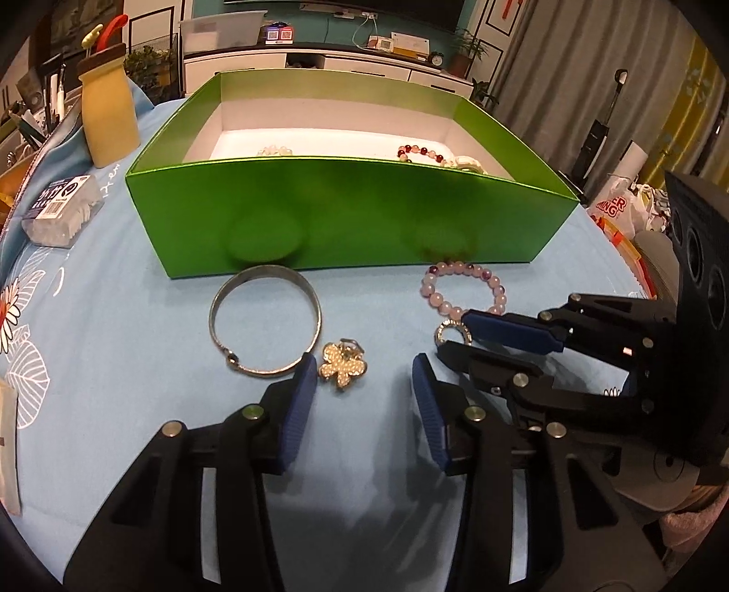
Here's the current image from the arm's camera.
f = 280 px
Prompt: Length of the straight line joining pixel column 357, row 319 and pixel column 400, row 90? Measure in centimetres.
Response: 25.6 centimeters

Prompt: Pixel column 400, row 90 vs pixel column 181, row 264, which is nearer the lens?
Response: pixel column 181, row 264

Prompt: For this image, is pixel column 314, row 70 less than 44 centimeters away from the camera? Yes or no?
Response: yes

